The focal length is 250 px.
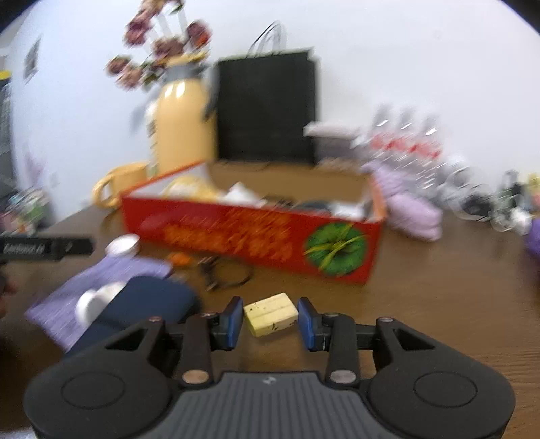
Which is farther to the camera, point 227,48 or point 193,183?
point 227,48

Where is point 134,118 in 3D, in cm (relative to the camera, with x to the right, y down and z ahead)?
(-51.1, -47.2, 75.6)

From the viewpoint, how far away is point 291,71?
1.479 ft

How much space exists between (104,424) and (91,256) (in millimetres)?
327

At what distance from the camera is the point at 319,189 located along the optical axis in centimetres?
42.8

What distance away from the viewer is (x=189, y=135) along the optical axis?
0.45 metres

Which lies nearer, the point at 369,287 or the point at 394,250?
the point at 369,287

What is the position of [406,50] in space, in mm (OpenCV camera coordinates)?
(338, -482, 414)

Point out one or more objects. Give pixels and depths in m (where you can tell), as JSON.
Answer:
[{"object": "red cardboard box", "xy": [257, 236], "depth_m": 0.248}, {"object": "dark blue pouch", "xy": [142, 304], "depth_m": 0.164}, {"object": "small yellow block", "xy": [271, 314], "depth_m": 0.139}, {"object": "purple cloth", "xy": [101, 284]}]

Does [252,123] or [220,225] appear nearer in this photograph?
[220,225]

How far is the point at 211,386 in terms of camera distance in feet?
0.17

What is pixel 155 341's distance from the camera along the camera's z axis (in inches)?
2.83

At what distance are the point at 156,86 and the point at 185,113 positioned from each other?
1.425ft

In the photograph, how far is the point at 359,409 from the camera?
4.3cm

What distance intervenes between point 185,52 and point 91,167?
2.684 ft

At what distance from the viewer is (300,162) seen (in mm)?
536

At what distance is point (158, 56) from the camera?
1.386 ft
